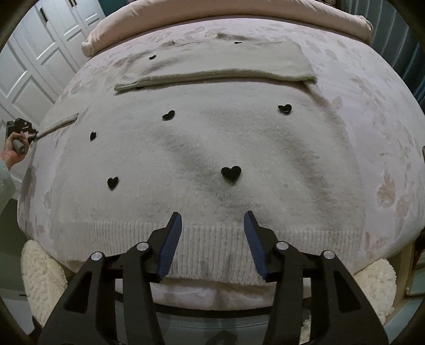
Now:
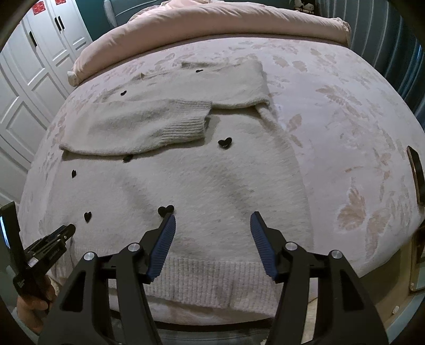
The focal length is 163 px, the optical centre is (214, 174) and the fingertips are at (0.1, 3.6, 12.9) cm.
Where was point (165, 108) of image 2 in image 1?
[210, 71]
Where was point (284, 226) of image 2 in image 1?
[344, 194]
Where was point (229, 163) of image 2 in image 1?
[291, 128]
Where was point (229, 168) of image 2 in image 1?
[293, 134]
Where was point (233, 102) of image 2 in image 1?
[283, 74]
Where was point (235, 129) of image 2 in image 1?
[289, 99]
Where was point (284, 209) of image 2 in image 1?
[345, 178]
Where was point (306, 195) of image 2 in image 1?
[358, 167]
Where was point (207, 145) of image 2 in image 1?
[264, 109]
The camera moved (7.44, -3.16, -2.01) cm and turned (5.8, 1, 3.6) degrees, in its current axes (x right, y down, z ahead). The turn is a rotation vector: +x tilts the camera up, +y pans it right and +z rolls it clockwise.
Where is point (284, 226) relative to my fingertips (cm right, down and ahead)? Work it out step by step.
Match in image 1: (344, 194)
Lens distortion: too large to triangulate
Depth by eye: about 16.9 cm
Right of the camera: about 8.0 cm
Down from the camera: about 6.0 cm
Offset = (right, down, depth) - fingertips = (8.0, 6.0, 16.9) - (0.1, 3.6, 12.9) = (7.9, 2.4, 4.0) cm
Is that point where the fingertips would close? no
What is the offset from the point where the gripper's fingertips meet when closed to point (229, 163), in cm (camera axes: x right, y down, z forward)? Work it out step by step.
Match in image 1: (291, 128)
Lens distortion: too large to triangulate
Depth by eye: about 21.9 cm
Right of the camera = (x - centre x) * depth / focal length = (229 - 214) * 21.9 / 163 = 2.0 cm
Down from the camera = (y - centre y) * depth / focal length = (163 - 174) * 21.9 / 163 = -1.5 cm
Offset = (right, down, depth) - fingertips = (2.0, -1.5, 21.9) - (0.1, 3.6, 12.9) = (1.9, -5.1, 9.0) cm
Is that point where the fingertips would close? no
